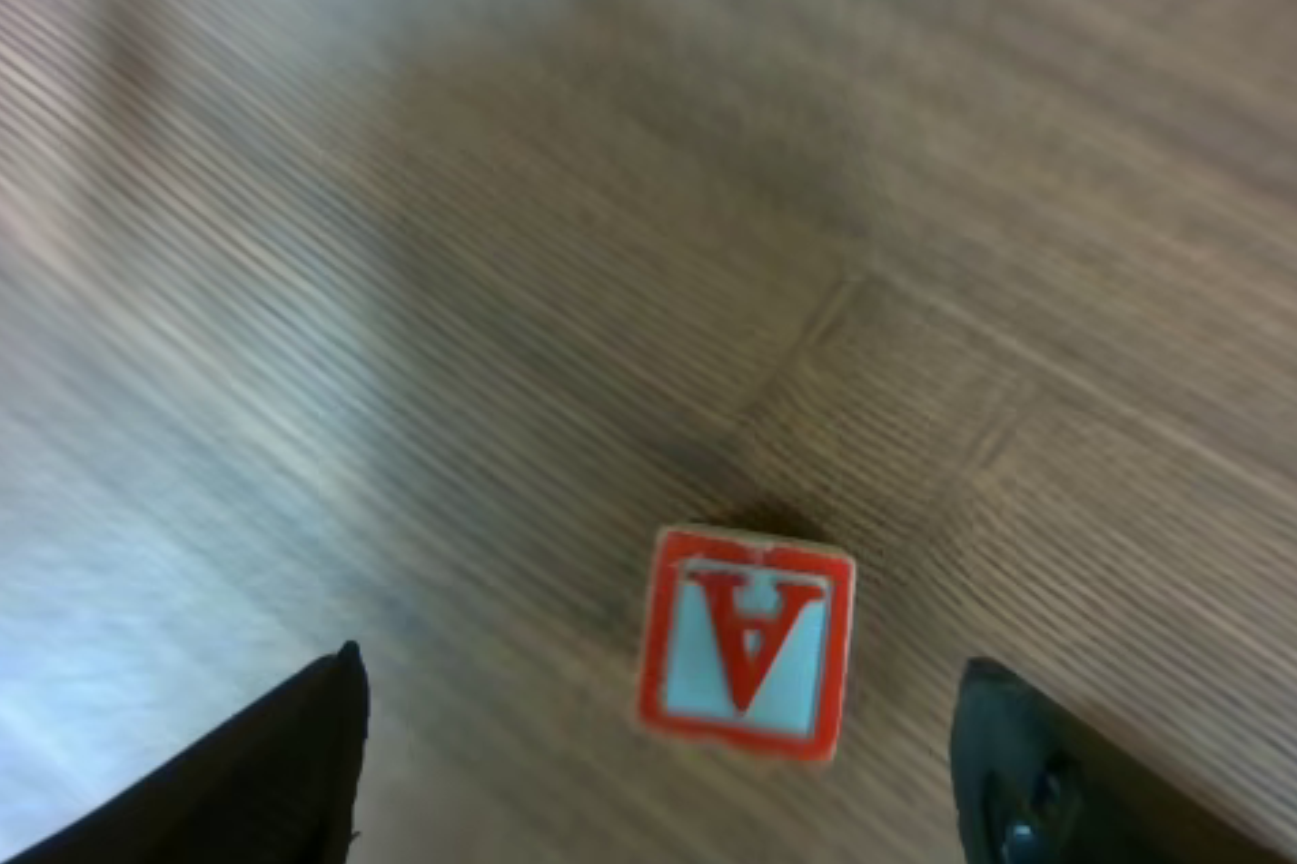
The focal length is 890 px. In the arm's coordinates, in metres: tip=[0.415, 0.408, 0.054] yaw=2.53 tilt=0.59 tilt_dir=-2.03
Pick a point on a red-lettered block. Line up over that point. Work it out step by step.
Red-lettered block: at (750, 592)
Where the gripper would land: (683, 652)
Error right in the picture ~ 0.010 m
Error up in the picture ~ 0.010 m
Picture right, in the arm's axes = (cos(yaw), sin(yaw)) = (cos(2.53), sin(2.53)) = (-0.819, 0.574)
Picture up, in the arm's axes = (-sin(yaw), cos(yaw)) = (-0.574, -0.819)
Move = error right * picture right + error up * picture up = 0.010 * (-0.819, 0.574) + 0.010 * (-0.574, -0.819) = (-0.014, -0.002) m
Target = tip + move = (0.415, 0.408) + (-0.014, -0.002) = (0.401, 0.406) m
Distance to move = sqrt((-0.014)**2 + (-0.002)**2) = 0.014 m
Lined up before moving (within 0.02 m)? 0.014 < 0.02, so yes
